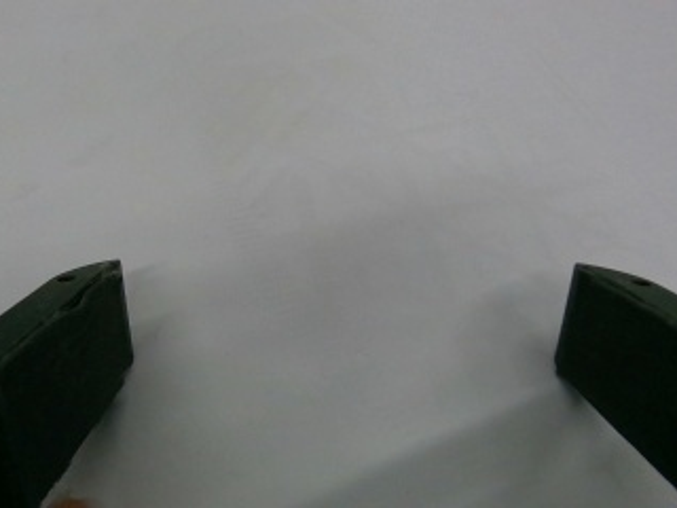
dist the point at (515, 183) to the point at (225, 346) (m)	0.086
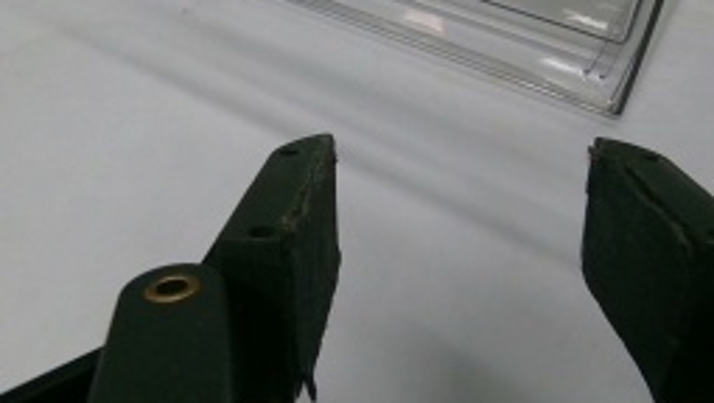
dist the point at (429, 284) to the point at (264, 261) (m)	0.078
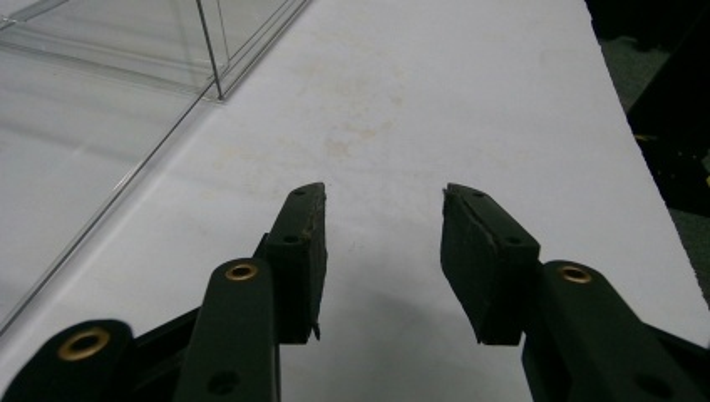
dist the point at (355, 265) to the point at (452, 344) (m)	0.043
